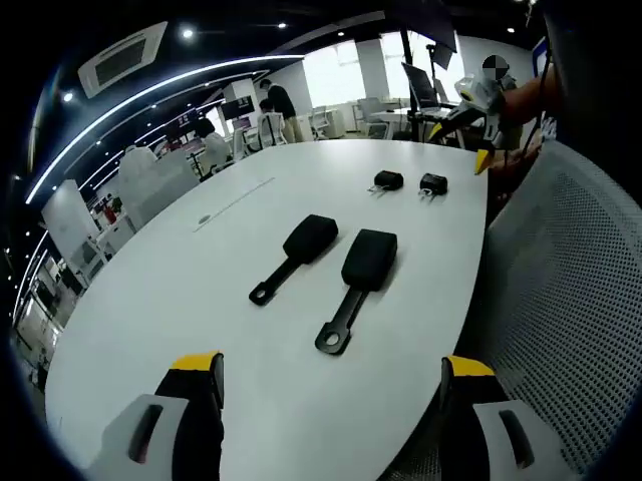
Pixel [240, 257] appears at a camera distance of 30.9 cm.
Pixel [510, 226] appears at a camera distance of 21.2 cm.
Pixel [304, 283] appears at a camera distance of 24.8 cm.
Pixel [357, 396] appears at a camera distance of 14.7 cm.
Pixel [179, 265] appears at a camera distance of 33.1 cm.
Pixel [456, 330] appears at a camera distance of 16.8 cm.
